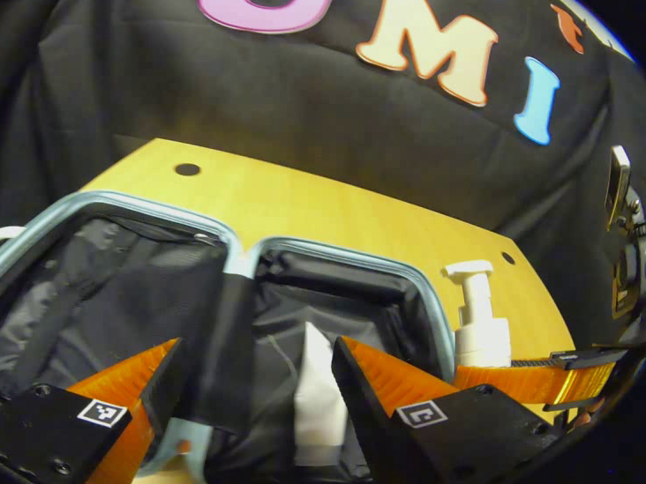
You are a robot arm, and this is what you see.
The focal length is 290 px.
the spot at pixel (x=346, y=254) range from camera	32.6 centimetres
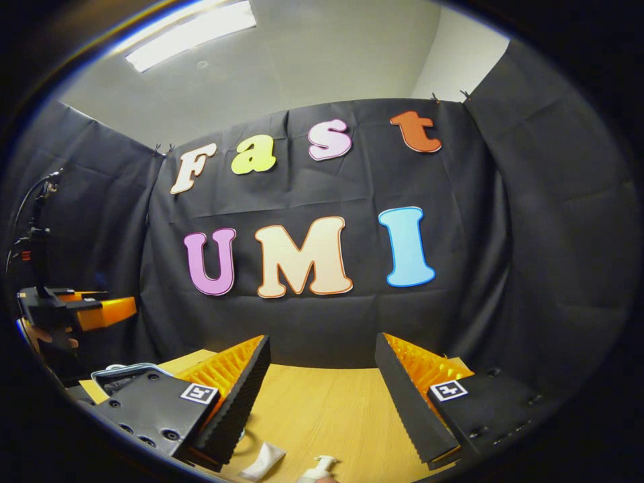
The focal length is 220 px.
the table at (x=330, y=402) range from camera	43.3 centimetres
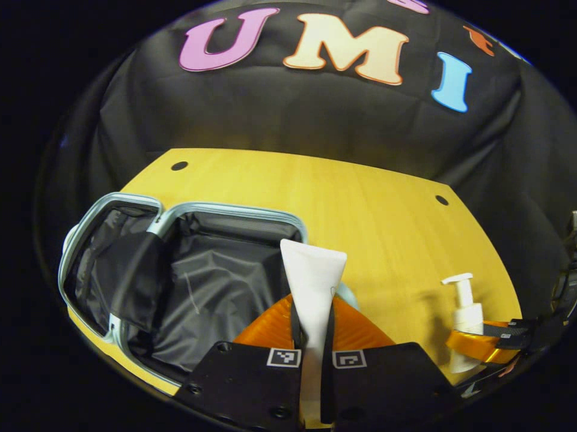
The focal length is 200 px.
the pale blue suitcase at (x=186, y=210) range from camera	28.7 centimetres
